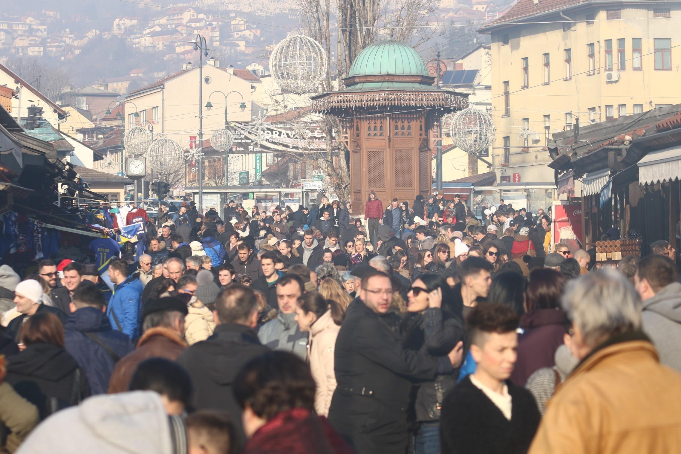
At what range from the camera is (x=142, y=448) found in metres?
2.87

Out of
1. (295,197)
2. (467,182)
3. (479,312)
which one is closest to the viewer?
(479,312)

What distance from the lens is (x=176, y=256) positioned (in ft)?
41.9

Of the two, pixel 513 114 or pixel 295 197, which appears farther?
pixel 513 114

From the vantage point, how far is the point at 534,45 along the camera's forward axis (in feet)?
194

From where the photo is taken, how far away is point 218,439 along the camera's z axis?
346cm

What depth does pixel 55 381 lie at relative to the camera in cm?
567

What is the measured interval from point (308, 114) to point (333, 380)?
52.0 metres

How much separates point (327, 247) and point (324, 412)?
8940 millimetres

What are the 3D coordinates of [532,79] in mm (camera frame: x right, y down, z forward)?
(13036, -10029, 59906)

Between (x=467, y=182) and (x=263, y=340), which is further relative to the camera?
(x=467, y=182)

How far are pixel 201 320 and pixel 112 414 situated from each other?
205 inches

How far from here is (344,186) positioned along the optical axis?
3747 cm

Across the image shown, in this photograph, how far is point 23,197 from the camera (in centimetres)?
1512

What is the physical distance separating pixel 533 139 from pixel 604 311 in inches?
2269

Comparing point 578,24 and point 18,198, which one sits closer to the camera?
point 18,198

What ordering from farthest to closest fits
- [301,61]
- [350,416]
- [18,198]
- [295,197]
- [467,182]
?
[467,182] → [295,197] → [301,61] → [18,198] → [350,416]

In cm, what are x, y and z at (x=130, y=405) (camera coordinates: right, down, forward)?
(-69, 59, 291)

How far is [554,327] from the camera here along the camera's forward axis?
5.35 meters

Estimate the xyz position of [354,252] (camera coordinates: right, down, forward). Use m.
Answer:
(0.26, 0.48, 16.31)

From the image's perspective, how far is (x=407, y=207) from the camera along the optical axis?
85.0ft

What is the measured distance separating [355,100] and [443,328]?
2401 centimetres

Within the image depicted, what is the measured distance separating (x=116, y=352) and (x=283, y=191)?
119ft
